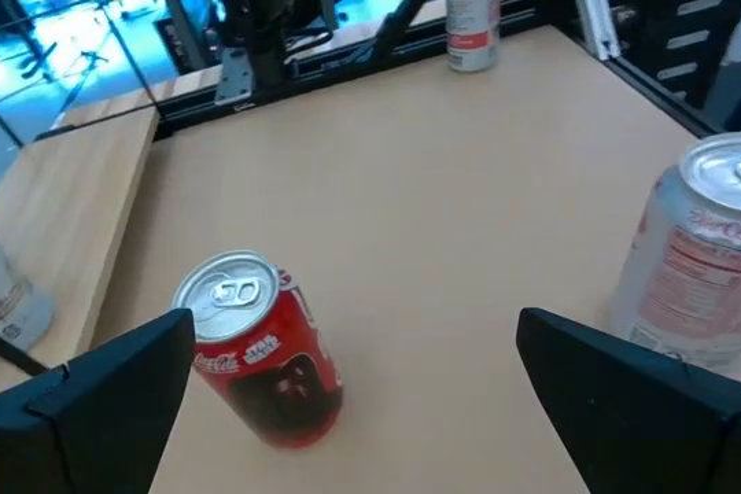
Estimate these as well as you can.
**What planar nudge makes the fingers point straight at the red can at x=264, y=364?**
3.5 cm left, 6.6 cm down.

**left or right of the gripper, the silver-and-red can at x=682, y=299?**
Right.

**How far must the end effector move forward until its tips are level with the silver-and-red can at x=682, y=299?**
10.2 cm.

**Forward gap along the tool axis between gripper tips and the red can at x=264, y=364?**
8.3 cm.

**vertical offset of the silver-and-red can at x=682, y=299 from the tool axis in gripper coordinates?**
4.1 cm down.

